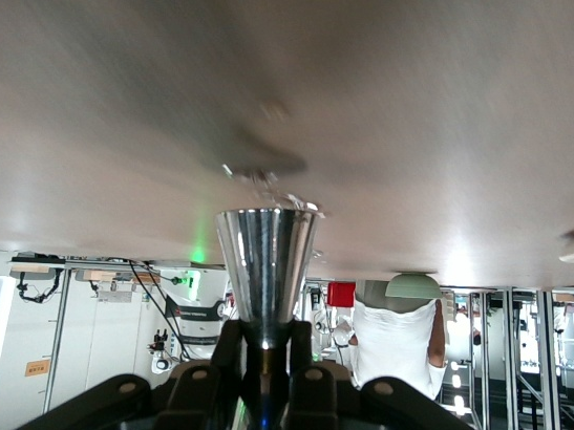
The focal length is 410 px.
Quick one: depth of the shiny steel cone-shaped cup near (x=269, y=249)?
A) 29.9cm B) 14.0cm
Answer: B
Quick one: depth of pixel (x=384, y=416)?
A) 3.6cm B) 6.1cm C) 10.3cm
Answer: C
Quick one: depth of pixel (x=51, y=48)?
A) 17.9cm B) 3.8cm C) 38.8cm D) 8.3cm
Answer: D
